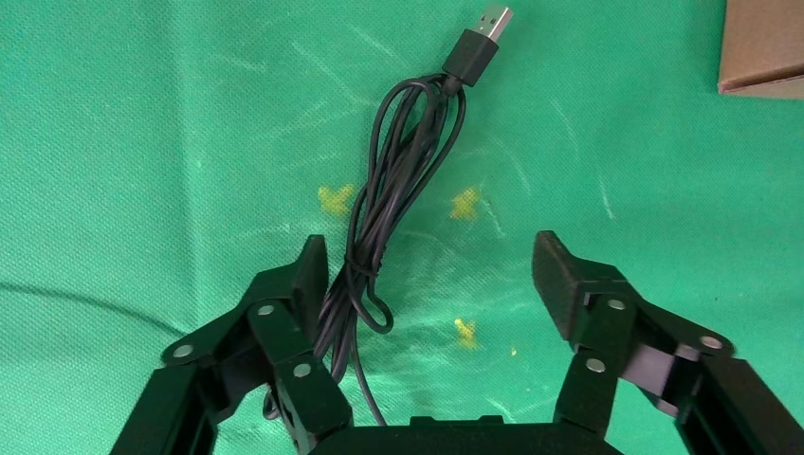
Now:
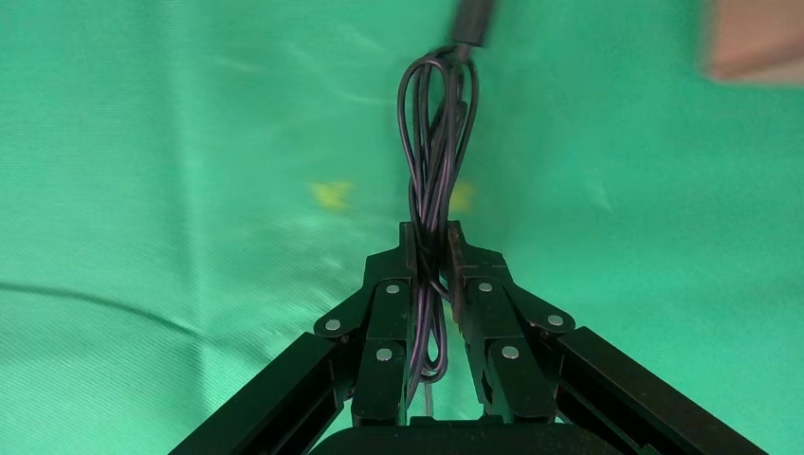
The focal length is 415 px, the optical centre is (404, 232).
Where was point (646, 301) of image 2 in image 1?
hidden
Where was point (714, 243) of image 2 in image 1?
[774, 278]
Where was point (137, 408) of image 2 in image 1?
hidden
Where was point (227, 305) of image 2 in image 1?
hidden
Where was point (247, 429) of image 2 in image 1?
on the gripper
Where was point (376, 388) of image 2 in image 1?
on the gripper
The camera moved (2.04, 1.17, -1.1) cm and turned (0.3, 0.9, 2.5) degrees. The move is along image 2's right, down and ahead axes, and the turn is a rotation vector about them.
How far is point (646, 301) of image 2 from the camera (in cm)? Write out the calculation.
Match in image 1: hidden, so can't triangulate
Depth ≈ 23.6 cm
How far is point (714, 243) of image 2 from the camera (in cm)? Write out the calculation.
Match in image 1: (774, 278)
Lens distortion: small
With the camera's turn undone = (774, 278) rotated by (-0.3, -0.9, -2.5) degrees = (764, 264)
Parallax in x = 764 - 714 = 50 px
Pixels from centre = 764 - 404 = 360 px
Depth = (focal length * move right - pixels from centre * move ahead) / parallax = (415 * 2.04 - 360 * (-1.1)) / 50 = (846.6 - (-396)) / 50 = 1242.6 / 50 = 24.9 cm
